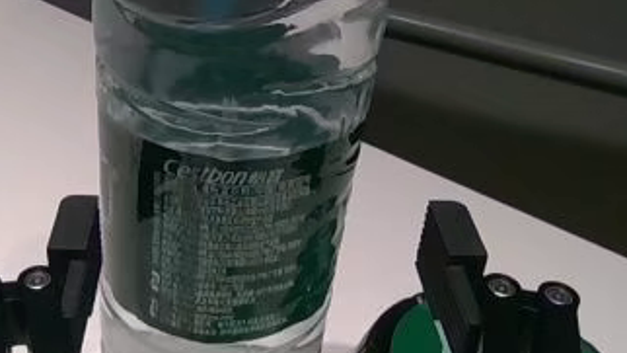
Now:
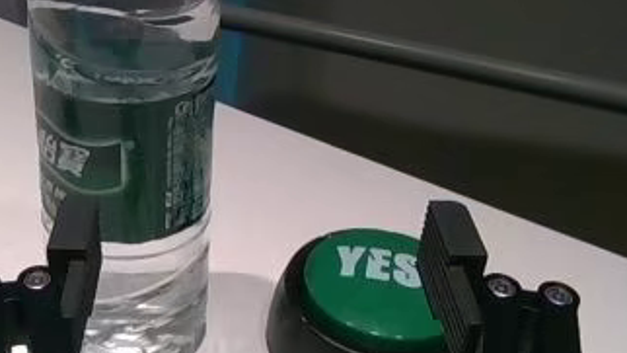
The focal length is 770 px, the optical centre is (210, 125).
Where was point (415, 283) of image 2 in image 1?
hidden
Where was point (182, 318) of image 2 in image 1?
out of view
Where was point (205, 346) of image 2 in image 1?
out of view
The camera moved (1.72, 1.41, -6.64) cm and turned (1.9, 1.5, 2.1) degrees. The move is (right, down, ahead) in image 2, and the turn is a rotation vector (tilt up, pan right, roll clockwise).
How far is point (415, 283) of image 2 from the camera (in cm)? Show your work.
Same point in image 1: hidden, so can't triangulate
Estimated depth ≈ 29.0 cm
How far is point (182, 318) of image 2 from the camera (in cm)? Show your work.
Same point in image 1: out of view, so can't triangulate
Estimated depth ≈ 28.2 cm
